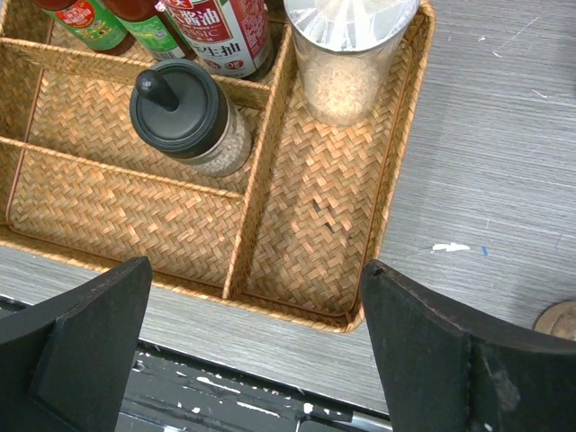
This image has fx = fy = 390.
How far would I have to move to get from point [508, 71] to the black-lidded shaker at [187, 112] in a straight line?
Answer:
0.271 metres
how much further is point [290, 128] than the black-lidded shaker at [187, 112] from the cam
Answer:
0.107 metres
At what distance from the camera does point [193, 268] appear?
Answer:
0.352 metres
